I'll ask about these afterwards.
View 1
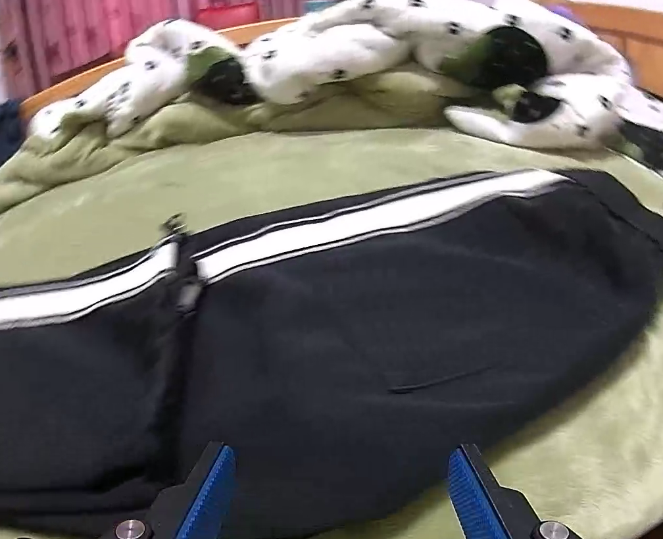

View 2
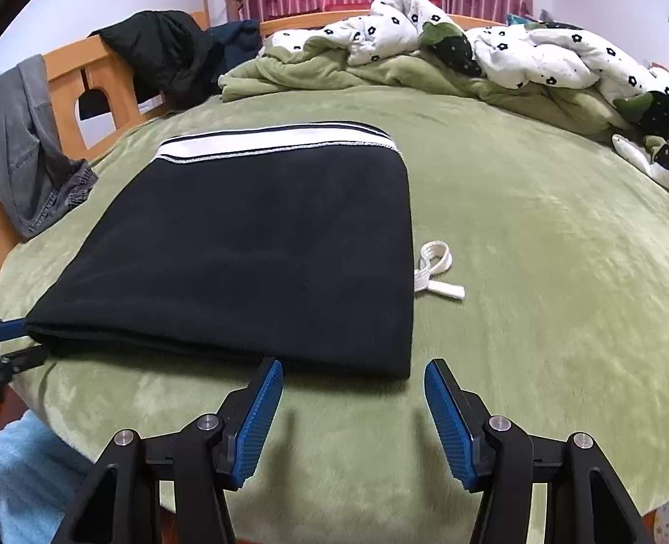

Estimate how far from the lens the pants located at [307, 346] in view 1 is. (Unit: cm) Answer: 23.9 cm
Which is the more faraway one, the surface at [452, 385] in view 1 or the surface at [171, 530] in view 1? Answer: the surface at [452, 385] in view 1
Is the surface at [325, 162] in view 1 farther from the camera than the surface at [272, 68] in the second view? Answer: no
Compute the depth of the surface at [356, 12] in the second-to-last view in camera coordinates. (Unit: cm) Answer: 64.7 cm
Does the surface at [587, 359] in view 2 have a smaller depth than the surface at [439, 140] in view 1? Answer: yes
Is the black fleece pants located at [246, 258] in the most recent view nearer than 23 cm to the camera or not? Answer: yes
